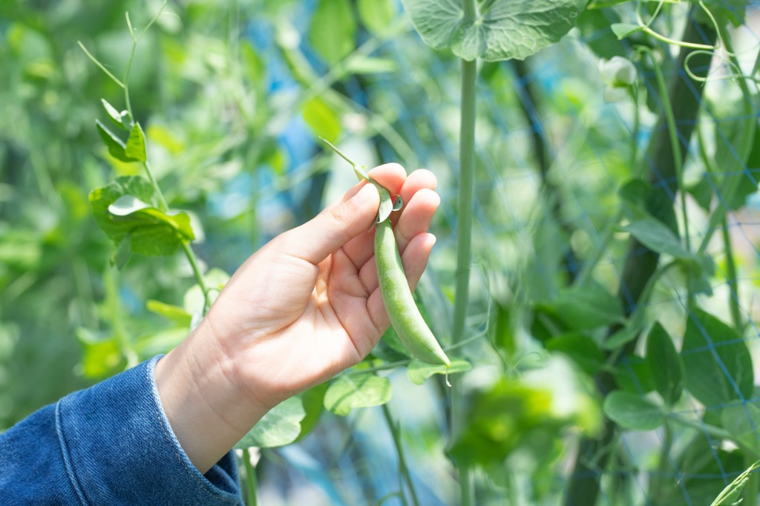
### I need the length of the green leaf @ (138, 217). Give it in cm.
5.0cm

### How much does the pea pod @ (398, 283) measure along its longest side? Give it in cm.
10.3cm

